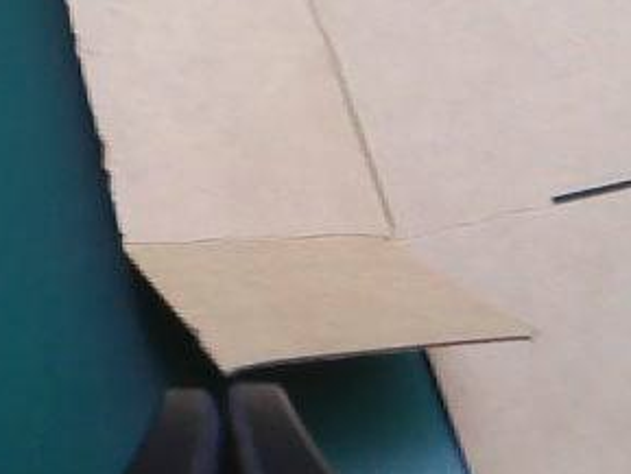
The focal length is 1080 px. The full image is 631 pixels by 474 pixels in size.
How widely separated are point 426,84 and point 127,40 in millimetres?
114

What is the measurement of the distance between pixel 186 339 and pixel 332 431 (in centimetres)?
5.6

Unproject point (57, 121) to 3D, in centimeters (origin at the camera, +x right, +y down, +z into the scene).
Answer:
(-9.5, -4.3, 39.1)

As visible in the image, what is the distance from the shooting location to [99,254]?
369 mm

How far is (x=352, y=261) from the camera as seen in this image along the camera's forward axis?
36.1 centimetres

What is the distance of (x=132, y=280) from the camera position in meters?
0.365

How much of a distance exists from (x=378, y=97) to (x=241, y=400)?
0.293 m

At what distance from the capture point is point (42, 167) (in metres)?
0.383

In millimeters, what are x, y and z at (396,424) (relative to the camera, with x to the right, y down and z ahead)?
(25, 59, 346)

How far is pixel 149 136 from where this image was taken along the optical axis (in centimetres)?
38.8

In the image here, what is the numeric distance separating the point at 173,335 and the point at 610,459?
0.460 ft

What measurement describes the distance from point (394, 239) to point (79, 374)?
4.53 inches

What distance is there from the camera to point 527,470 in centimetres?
34.0

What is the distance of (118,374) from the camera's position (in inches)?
13.85

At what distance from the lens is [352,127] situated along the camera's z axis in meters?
0.390

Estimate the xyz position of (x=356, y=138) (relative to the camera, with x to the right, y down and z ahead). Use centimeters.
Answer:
(1.5, -3.5, 38.9)

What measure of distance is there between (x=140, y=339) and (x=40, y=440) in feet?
0.148

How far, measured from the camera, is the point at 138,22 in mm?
409
